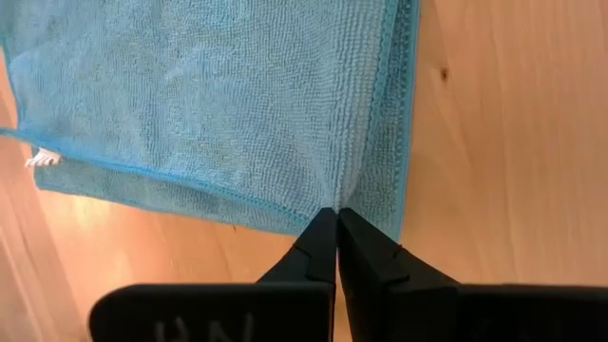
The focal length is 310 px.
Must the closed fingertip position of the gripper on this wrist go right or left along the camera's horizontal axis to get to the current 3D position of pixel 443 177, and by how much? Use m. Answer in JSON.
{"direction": "right", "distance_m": 0.046}

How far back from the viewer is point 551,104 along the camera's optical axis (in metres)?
0.11

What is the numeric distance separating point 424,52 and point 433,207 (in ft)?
0.21

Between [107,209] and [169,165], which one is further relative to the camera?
[107,209]

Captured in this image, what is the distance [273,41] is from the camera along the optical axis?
137mm

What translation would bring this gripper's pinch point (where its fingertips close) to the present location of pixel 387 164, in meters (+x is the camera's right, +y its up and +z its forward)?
(0.023, 0.023, 0.018)

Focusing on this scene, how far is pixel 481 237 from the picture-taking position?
125 mm

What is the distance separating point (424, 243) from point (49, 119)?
0.26 meters

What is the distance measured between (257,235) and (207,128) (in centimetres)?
6.4

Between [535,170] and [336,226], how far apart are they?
0.08 meters

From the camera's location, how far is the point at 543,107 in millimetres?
109

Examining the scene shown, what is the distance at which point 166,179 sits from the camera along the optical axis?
176 millimetres

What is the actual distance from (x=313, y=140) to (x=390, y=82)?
0.04 meters

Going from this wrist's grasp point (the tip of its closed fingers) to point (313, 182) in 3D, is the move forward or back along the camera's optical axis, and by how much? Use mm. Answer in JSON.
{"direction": "forward", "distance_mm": 27}

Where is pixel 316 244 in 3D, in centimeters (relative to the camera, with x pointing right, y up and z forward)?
(0.3, -1.8, 7.8)

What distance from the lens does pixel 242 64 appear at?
0.15m

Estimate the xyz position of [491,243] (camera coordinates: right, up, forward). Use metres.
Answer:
(0.075, -0.028, 0.123)

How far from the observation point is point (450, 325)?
3.6cm

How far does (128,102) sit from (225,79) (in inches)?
2.94

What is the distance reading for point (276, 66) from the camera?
13.8 cm

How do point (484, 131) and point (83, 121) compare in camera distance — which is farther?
point (83, 121)

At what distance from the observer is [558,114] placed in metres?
0.11

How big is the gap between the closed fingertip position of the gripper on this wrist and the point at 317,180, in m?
0.03

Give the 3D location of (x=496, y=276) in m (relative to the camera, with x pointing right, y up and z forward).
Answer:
(0.078, -0.042, 0.125)

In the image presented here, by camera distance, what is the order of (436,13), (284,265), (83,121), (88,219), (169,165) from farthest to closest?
(88,219) > (83,121) > (169,165) > (436,13) > (284,265)

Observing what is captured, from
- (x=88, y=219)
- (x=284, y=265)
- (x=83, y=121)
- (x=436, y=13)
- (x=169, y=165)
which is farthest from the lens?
(x=88, y=219)

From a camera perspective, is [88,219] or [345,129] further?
[88,219]
